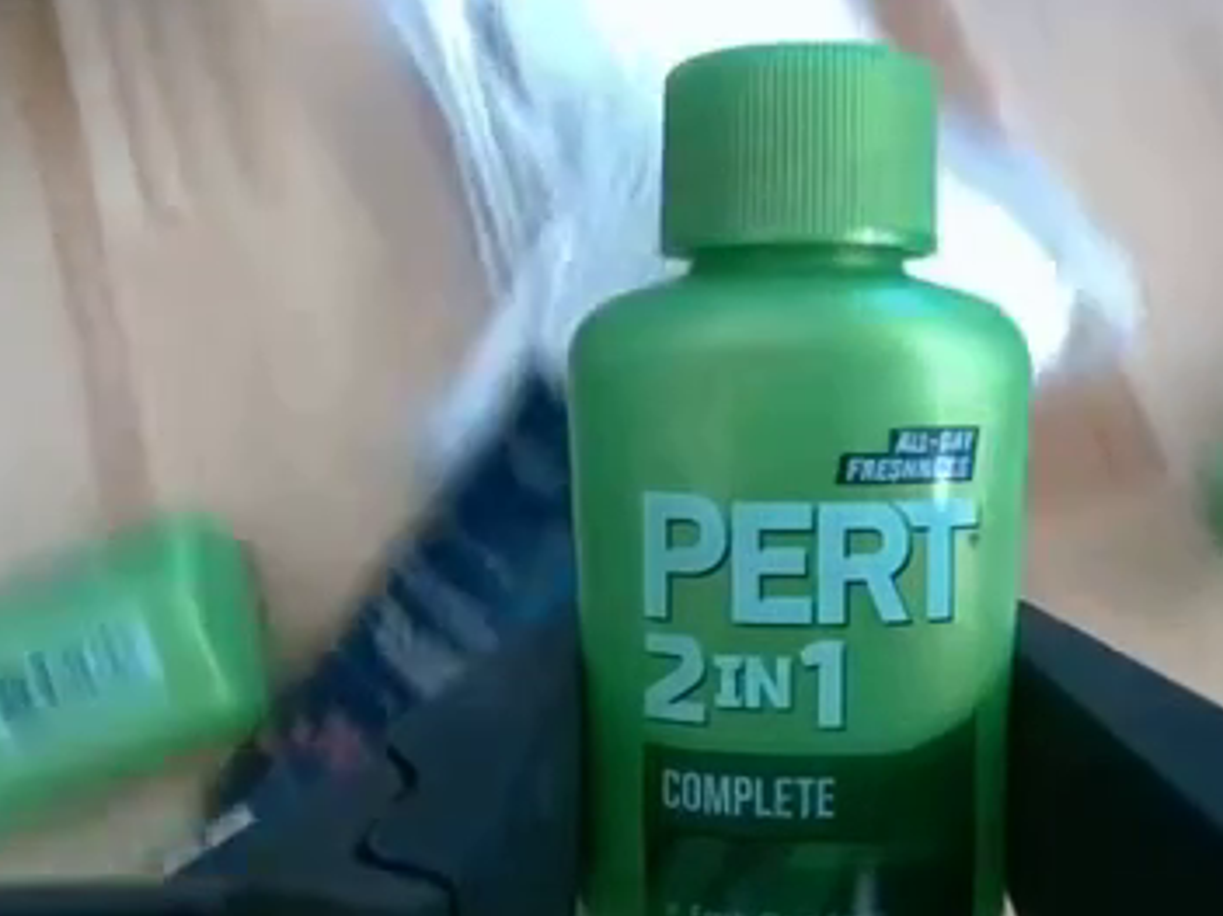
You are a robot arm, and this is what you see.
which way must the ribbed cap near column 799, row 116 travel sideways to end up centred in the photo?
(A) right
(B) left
B
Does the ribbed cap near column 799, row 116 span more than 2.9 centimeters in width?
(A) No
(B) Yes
A
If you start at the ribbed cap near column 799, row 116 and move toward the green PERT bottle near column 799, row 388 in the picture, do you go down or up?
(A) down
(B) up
A
